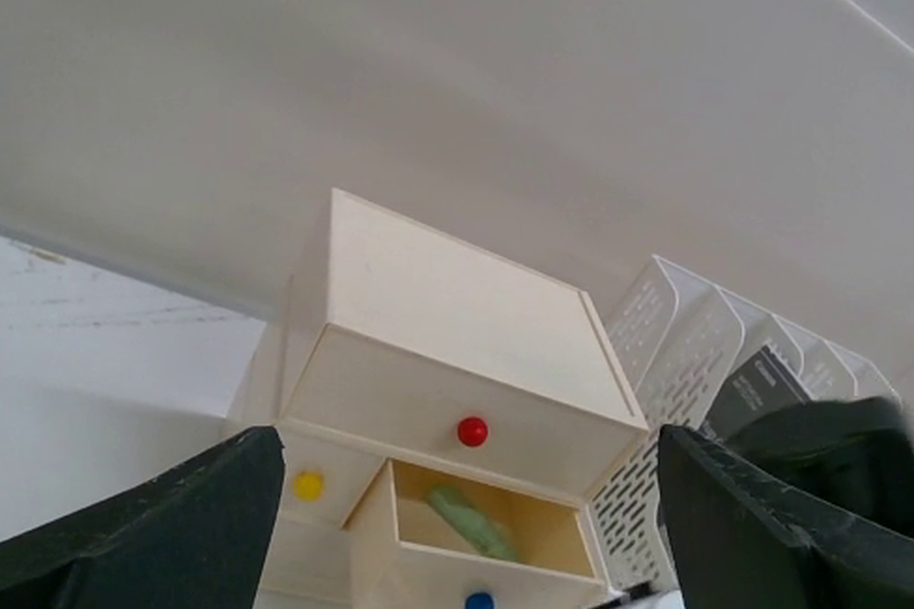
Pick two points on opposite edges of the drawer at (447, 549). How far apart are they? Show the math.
True span ≈ 16.6 cm
Endpoints: (353, 535), (600, 573)
Apparent span = sqrt((600 - 353)^2 + (573 - 535)^2) = 250 px
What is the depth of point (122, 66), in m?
0.625
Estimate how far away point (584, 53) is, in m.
0.681
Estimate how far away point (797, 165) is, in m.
0.790
